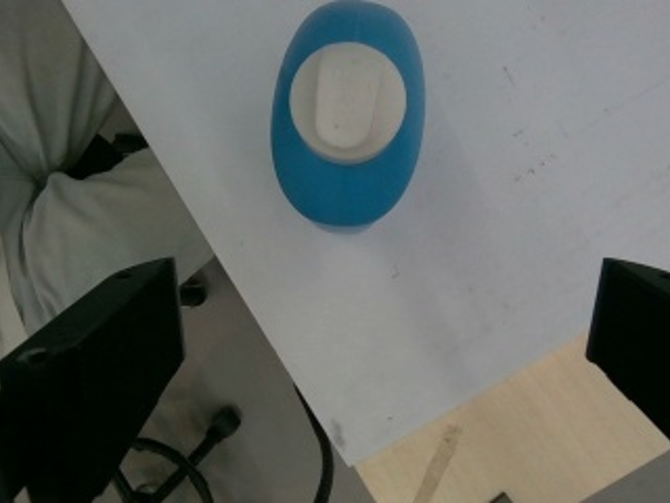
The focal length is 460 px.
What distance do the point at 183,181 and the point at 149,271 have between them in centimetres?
24.7

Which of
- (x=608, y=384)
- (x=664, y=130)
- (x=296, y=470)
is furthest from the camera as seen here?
(x=296, y=470)

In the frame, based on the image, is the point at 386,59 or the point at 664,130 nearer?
the point at 386,59

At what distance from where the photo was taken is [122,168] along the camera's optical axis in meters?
0.474

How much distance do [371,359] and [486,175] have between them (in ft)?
0.497

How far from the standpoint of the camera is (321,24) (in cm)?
15.3

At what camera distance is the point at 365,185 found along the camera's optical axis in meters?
0.150

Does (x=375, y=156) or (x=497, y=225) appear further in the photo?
(x=497, y=225)

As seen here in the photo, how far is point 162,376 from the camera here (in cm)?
8.8

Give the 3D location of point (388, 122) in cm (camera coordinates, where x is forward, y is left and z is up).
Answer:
(12.8, -1.5, 3.6)

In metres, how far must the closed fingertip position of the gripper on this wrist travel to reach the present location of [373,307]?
0.210

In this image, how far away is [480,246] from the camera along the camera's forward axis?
12.40 inches

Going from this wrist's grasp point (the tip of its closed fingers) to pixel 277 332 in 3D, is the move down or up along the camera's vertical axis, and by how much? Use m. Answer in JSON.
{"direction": "down", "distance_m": 0.050}

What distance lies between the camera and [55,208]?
0.441 meters

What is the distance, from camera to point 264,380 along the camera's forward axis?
101.8 cm

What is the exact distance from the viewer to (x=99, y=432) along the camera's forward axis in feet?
0.231

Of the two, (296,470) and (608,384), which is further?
(296,470)

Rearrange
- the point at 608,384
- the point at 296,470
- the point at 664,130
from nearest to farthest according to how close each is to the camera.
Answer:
the point at 664,130, the point at 608,384, the point at 296,470

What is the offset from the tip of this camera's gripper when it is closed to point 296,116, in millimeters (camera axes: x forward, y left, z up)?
(15, 21, 44)

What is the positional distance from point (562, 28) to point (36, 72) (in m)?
0.483

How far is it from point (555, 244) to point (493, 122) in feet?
0.311

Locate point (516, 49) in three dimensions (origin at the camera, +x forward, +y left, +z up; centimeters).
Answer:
(30.8, -12.4, 13.9)

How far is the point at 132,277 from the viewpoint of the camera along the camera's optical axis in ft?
0.284

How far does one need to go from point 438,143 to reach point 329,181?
0.187m

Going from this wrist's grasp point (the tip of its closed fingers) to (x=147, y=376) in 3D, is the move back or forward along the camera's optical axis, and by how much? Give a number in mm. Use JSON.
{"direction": "back", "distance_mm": 29}

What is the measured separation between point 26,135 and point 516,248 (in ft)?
1.596

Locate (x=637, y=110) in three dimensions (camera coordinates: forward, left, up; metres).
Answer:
(0.308, -0.209, 0.097)
